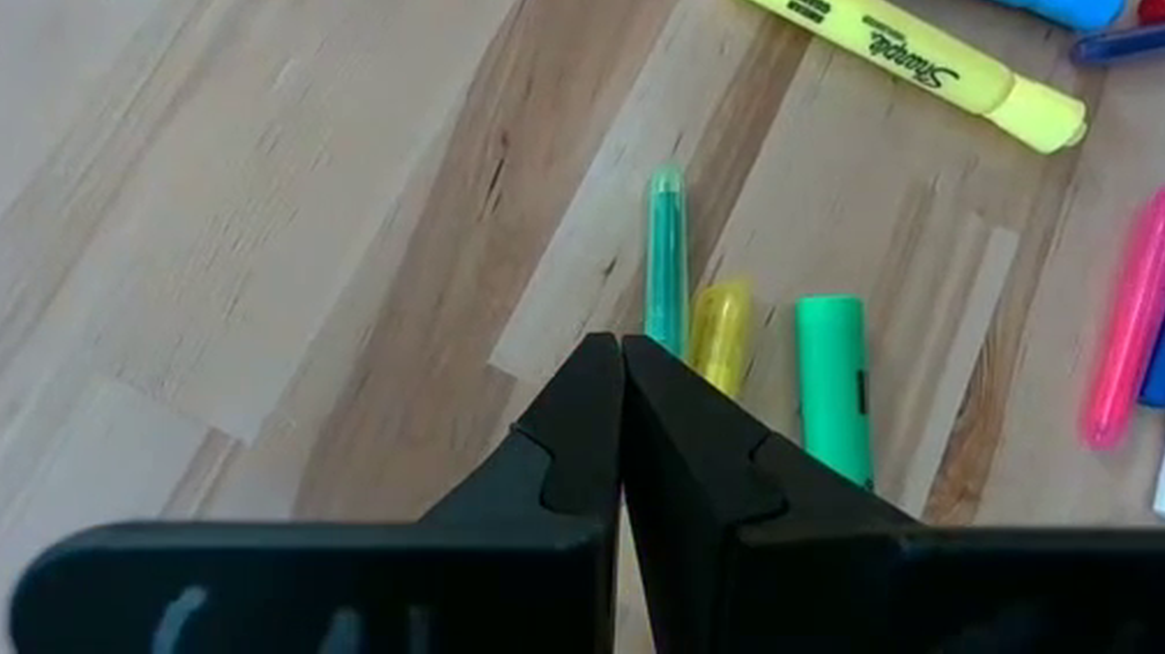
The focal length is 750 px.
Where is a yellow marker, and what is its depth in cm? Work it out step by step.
Pixel: (722, 331)
Endpoints: (693, 337), (751, 340)
Size in the image = √((751 - 693)² + (340 - 337)²) = 58 px
True size ≈ 1.7 cm
Depth = focal length × true size / size in the image = 750 × 1.7 / 58 = 22.0 cm
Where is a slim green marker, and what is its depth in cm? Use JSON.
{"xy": [664, 262], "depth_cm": 21.4}
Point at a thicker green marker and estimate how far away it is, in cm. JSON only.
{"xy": [830, 377], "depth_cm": 20.8}
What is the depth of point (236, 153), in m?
0.209
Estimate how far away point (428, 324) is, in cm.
20.7
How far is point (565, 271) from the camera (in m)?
0.215
